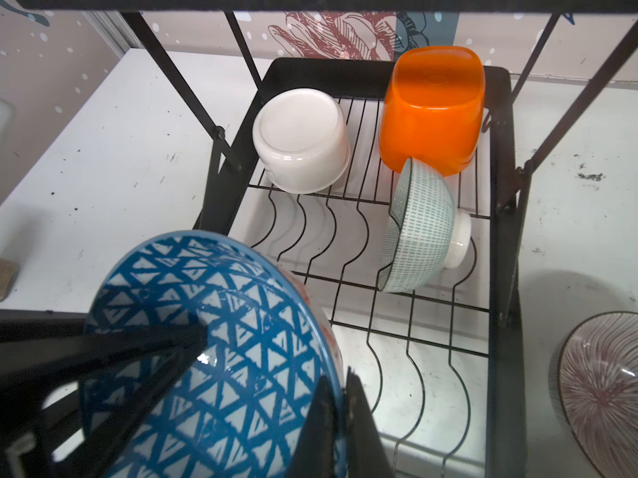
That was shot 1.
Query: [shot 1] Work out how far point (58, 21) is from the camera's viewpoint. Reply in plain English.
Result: Point (58, 21) lies at roughly 49.8 cm from the camera.
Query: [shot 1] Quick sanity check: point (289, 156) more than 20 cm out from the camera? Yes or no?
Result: yes
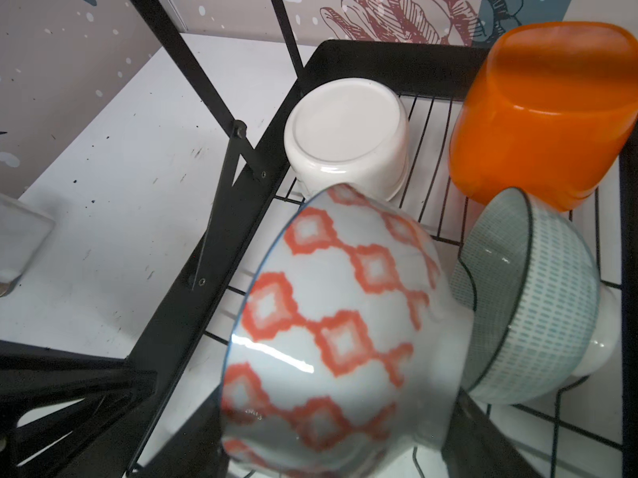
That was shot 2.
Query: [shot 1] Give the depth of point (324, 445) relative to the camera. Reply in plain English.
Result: Point (324, 445) lies at roughly 6.5 cm from the camera.
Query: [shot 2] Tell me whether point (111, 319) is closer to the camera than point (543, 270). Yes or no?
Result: no
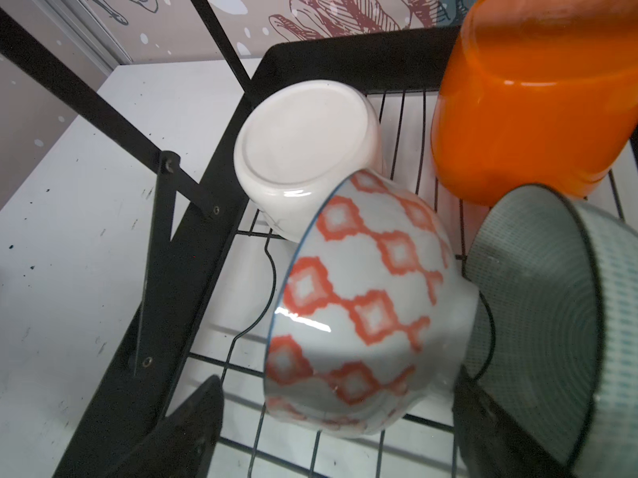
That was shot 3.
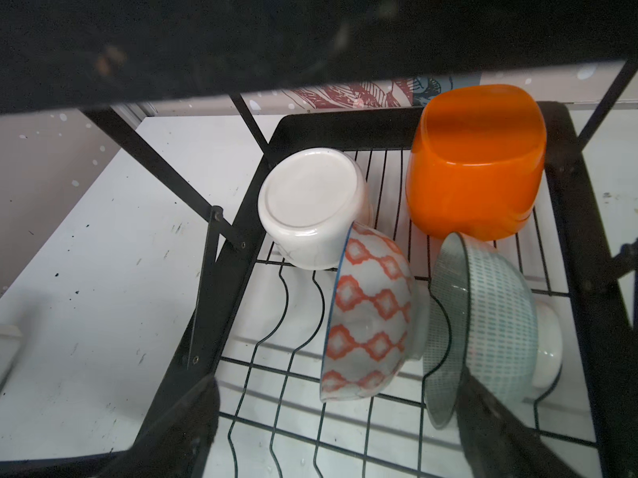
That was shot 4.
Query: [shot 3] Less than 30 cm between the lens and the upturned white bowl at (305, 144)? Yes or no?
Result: yes
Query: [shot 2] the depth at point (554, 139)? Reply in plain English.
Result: Point (554, 139) sits 15.0 cm from the camera.
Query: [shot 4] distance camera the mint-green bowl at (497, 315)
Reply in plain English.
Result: From where the picture was taken, the mint-green bowl at (497, 315) is about 12.1 cm away.
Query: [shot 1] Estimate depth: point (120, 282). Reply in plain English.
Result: The estimated depth of point (120, 282) from the camera is 11.9 cm.
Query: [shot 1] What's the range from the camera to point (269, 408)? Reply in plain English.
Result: The distance from the camera to point (269, 408) comes out to 13.9 cm.
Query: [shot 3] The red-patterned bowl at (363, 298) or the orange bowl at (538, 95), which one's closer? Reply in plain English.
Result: Comparing the orange bowl at (538, 95) and the red-patterned bowl at (363, 298), the smaller distance from the camera belongs to the red-patterned bowl.
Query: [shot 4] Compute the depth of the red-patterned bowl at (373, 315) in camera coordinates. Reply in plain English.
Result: Seen from the camera, the red-patterned bowl at (373, 315) lies at a depth of 14.0 cm.
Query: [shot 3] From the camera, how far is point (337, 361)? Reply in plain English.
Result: Judging by eye, point (337, 361) is 8.0 cm from the camera.
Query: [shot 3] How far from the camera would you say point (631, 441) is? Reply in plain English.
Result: Point (631, 441) appears at a camera distance of 6.1 cm.
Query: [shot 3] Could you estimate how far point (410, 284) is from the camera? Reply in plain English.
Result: Seen from the camera, point (410, 284) lies at a depth of 8.4 cm.
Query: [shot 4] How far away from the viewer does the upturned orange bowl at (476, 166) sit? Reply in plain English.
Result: The upturned orange bowl at (476, 166) sits 17.8 cm from the camera.
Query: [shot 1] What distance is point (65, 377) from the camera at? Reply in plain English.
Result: The depth at point (65, 377) is 9.5 cm.
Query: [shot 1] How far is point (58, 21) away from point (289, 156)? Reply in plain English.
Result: From point (58, 21) to point (289, 156) it is 55.4 cm.
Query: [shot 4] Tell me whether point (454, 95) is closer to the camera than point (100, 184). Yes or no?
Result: yes
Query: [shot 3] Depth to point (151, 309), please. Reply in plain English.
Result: The estimated depth of point (151, 309) from the camera is 16.1 cm.
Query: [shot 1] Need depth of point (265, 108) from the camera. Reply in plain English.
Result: Point (265, 108) has a depth from the camera of 30.2 cm.
